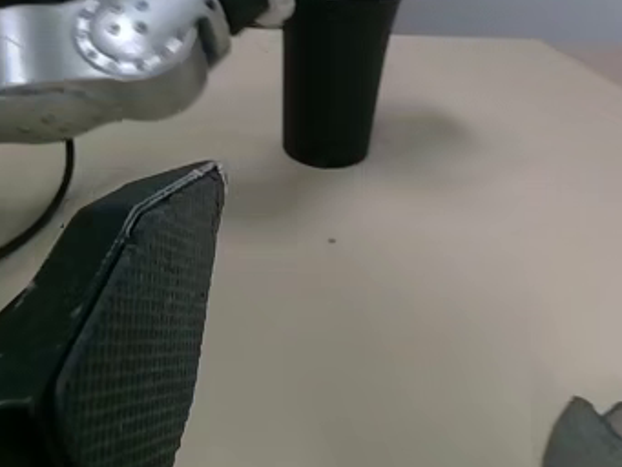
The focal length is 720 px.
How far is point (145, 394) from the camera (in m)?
0.07
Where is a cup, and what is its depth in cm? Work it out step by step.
Position in the image: (318, 62)
Endpoints: (285, 61), (380, 81)
Span in the image = sqrt((380 - 285)**2 + (81 - 61)**2) = 97 px
Physical span ~ 6.2 cm
Distance from the camera = focal length * physical span / span in the image = 720 * 6.2 / 97 = 46.0 cm
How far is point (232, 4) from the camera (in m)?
0.34
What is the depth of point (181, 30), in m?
0.33
